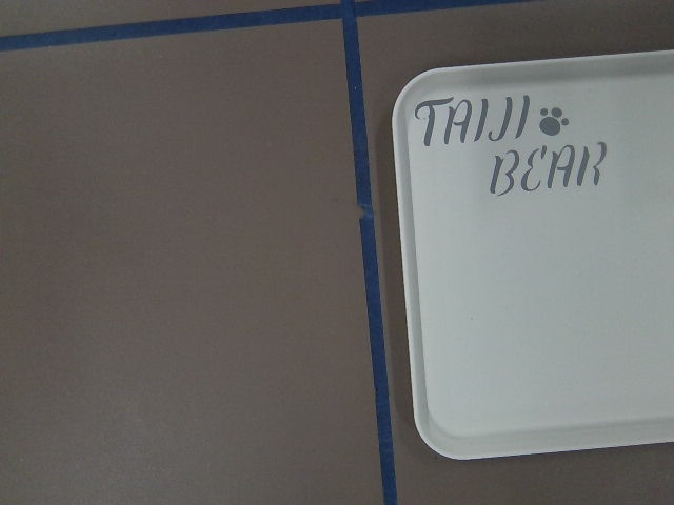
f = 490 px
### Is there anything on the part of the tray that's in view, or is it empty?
It looks empty.

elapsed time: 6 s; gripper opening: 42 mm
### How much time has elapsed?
6 s

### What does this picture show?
A pale rectangular tray with grey lettering and a paw print lies on a brown surface marked with blue lines, partly cut off at the right edge.

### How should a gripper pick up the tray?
Grip it by its raised rim and keep it level as it lifts.

### Report the depth value at pixel column 62, row 406. (in cm) A rough figure will do. Format: JSON
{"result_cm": 35}

### Range to the plate located at column 547, row 275 in cm? A rough figure will do. Format: JSON
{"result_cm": 34}

